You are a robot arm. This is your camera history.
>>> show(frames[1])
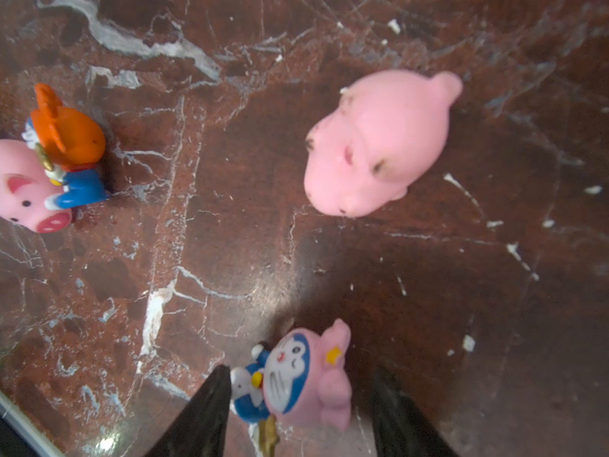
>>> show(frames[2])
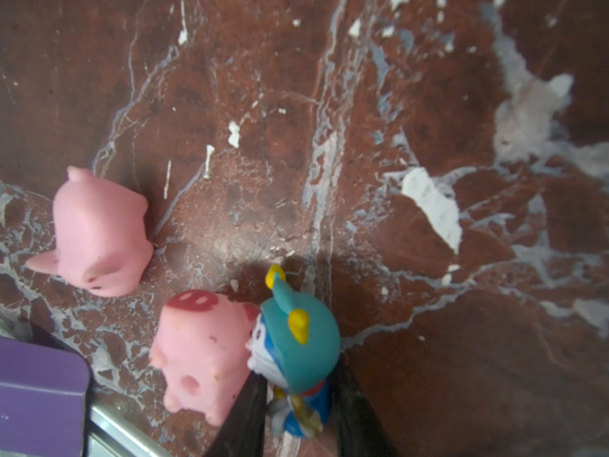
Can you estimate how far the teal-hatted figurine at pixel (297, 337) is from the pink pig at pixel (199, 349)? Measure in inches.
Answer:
approximately 1.3 inches
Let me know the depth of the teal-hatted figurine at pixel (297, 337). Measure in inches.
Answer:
approximately 2.9 inches
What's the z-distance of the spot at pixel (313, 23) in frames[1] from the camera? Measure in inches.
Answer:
approximately 4.0 inches
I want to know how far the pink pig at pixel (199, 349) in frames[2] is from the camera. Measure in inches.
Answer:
approximately 3.1 inches
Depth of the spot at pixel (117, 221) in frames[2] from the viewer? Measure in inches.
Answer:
approximately 3.8 inches
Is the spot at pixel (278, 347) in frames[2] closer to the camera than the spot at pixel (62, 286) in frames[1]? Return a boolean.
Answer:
true
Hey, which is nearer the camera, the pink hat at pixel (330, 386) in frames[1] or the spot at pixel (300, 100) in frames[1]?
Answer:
the pink hat at pixel (330, 386) in frames[1]
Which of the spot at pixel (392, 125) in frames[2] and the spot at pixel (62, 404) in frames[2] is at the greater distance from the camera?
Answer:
the spot at pixel (62, 404) in frames[2]
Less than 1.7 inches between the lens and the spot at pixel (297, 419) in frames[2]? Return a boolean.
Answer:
false
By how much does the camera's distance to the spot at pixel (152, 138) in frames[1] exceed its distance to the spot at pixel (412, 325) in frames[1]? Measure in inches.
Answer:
approximately 1.1 inches
